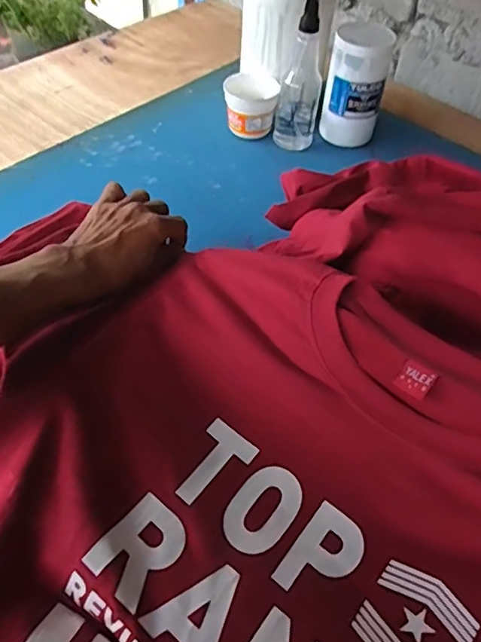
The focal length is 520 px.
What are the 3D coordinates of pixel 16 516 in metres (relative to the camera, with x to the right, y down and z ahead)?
(-0.158, 0.138, 0.364)

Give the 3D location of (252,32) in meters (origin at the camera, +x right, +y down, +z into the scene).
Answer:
(0.021, -0.486, 0.909)

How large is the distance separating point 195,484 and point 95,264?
20.9 cm

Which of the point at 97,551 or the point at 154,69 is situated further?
the point at 154,69

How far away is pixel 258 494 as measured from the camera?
0.39 m

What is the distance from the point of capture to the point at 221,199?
84.8 cm

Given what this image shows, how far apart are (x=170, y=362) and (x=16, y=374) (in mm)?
122

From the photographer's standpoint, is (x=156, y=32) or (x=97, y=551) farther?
(x=156, y=32)

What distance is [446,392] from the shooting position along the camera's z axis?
38.1 cm

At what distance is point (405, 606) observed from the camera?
0.34 meters

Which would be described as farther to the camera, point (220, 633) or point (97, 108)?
point (97, 108)

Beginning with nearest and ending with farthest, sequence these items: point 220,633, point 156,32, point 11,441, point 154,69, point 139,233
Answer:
point 220,633, point 11,441, point 139,233, point 154,69, point 156,32

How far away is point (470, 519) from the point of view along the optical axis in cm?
34.9

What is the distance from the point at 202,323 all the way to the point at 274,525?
0.17m

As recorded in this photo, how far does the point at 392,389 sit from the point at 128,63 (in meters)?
0.98

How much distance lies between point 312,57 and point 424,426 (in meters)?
0.69

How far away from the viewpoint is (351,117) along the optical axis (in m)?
0.91

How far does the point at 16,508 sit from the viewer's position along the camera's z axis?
0.37 m

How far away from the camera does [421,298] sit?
1.709ft

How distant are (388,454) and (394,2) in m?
1.16

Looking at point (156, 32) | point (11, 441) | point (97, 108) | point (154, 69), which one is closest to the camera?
point (11, 441)

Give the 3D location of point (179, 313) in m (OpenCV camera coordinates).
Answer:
(-0.053, -0.006, 0.454)

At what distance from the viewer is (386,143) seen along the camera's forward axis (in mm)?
962
